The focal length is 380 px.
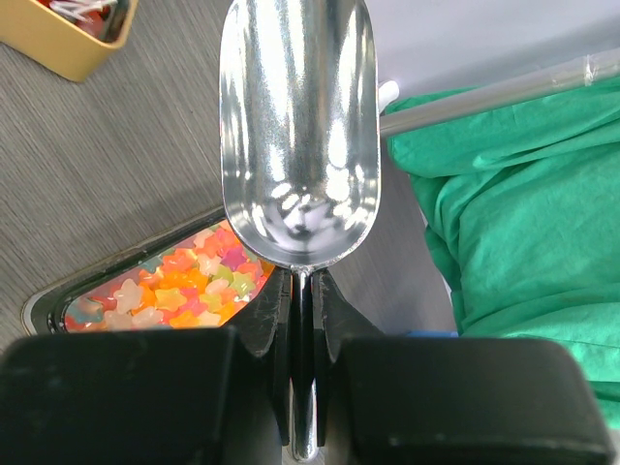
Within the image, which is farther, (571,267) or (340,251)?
(571,267)

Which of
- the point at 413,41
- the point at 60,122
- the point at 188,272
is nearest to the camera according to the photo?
the point at 60,122

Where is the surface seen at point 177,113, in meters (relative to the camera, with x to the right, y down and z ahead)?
(-0.105, -0.093, 0.296)

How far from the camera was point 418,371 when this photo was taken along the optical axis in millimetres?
33

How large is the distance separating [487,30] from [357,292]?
37.2 cm

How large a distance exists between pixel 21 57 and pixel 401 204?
499mm

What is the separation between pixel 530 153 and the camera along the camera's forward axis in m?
0.376

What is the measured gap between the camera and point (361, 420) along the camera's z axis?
0.039 meters

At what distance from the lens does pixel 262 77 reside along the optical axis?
137 millimetres

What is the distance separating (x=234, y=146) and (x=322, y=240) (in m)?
0.048

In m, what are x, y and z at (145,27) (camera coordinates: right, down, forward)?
(-0.124, -0.153, 0.281)

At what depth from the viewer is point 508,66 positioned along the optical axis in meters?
0.489

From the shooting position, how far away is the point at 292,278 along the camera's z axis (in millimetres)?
131

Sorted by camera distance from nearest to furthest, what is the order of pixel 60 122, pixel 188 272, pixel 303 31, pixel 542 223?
pixel 303 31 → pixel 60 122 → pixel 188 272 → pixel 542 223

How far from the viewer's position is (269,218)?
0.143 meters

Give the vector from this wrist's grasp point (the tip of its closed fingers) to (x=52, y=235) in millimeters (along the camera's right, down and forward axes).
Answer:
(-149, -16, 71)

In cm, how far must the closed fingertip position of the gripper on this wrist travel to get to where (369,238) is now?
37.1

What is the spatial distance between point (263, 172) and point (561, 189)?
1.073 feet

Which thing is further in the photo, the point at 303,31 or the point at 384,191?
the point at 384,191

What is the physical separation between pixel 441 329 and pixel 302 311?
62.4 cm

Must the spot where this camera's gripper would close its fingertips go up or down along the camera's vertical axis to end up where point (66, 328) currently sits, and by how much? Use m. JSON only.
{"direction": "down", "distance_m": 0.028}

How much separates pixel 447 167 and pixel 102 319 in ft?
1.183

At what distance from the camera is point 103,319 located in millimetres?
222

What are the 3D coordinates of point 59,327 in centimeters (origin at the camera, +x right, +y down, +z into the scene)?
(-11.7, 4.4, 17.4)

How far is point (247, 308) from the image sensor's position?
0.329 ft

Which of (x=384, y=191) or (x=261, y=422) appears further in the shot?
(x=384, y=191)

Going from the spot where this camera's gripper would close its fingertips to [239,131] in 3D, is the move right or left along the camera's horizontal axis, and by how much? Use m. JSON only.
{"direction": "left", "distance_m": 0.024}
